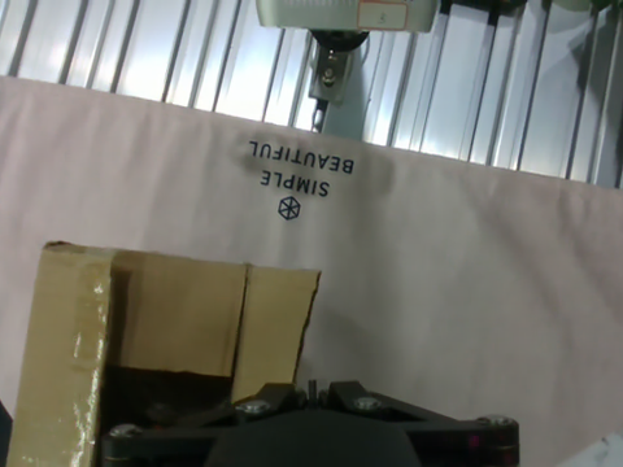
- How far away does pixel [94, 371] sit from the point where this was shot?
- Approximately 0.270 m
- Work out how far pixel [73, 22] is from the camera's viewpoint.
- Approximately 0.470 m
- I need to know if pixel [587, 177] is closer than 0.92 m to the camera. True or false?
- True
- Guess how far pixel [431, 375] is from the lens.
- Approximately 0.444 m
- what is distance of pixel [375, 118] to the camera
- Approximately 0.466 m
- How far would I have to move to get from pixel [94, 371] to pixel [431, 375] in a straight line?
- Approximately 0.261 m
